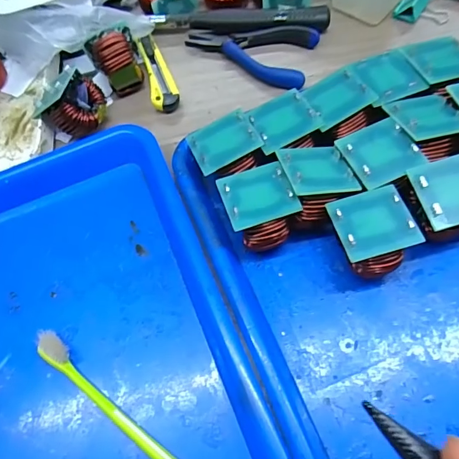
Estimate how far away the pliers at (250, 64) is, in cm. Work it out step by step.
Edge pixels: (185, 42), (319, 42)
Real size parallel to the image plane ≈ 12.6 cm
Apparent size = 319 − 185 = 134 px
Focal length ≈ 420 px
Distance = focal length × real size / apparent size = 420 × 12.6 / 134 = 39.5 cm
